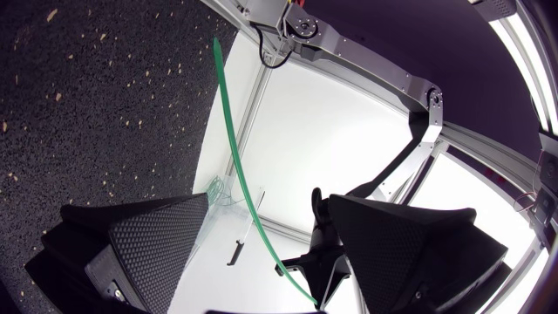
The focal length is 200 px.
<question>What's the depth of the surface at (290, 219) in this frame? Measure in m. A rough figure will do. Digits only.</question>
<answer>0.90</answer>
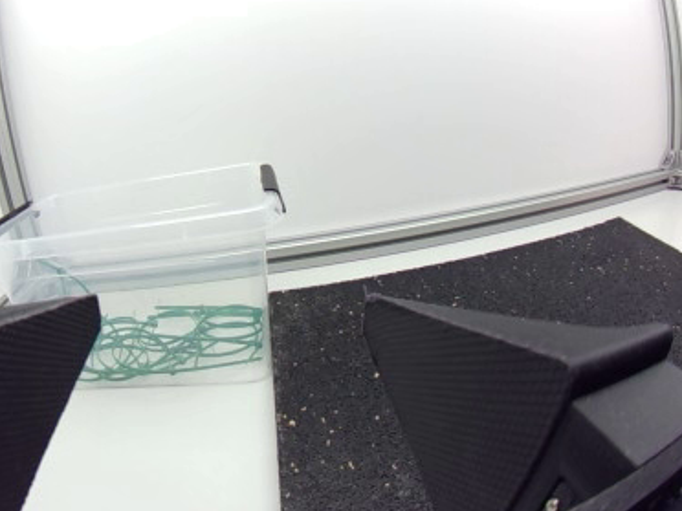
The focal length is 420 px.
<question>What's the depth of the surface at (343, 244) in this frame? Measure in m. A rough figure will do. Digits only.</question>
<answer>0.61</answer>
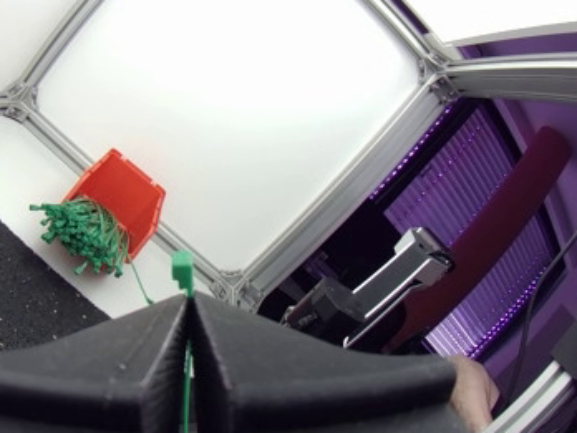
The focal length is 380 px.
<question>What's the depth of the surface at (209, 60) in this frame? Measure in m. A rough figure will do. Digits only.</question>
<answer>0.76</answer>
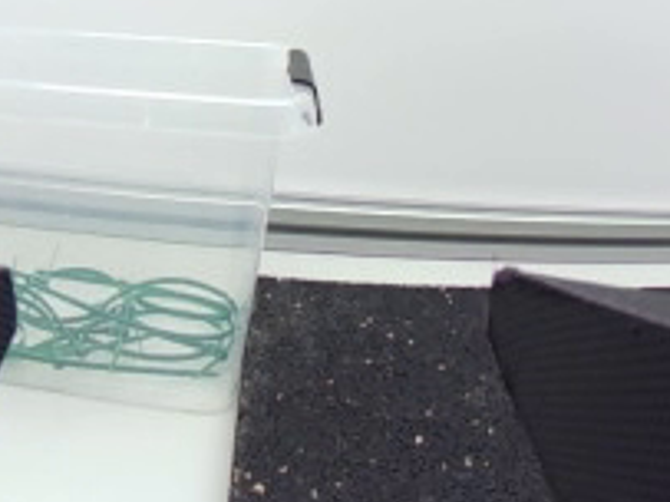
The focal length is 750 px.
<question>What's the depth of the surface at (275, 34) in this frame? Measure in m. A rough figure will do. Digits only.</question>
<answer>0.60</answer>
